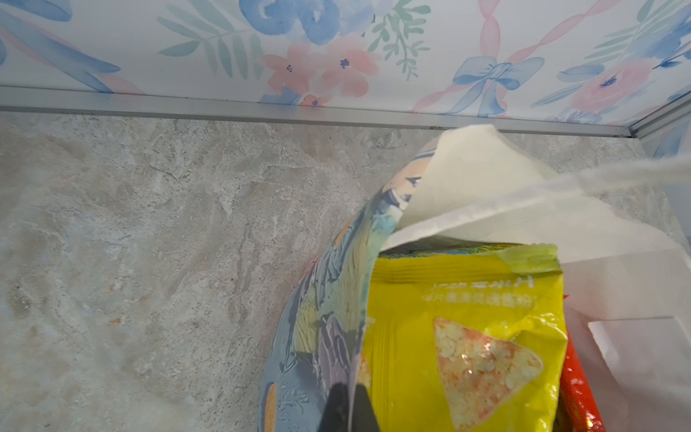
> How far away does point (366, 155) sit from the point where this was shot? Roughly is fine. Reply in plain English.
It's about 43cm away.
> Do you think point (44, 211) or point (392, 361) is closer to the camera? Reply in plain English.
Should be point (392, 361).
> what is distance between point (44, 211) and point (298, 57)
Roughly is fine. Reply in plain English.
Close to 29cm.
> what depth is point (609, 132) at
Roughly is fine. Reply in plain English.
Close to 67cm.
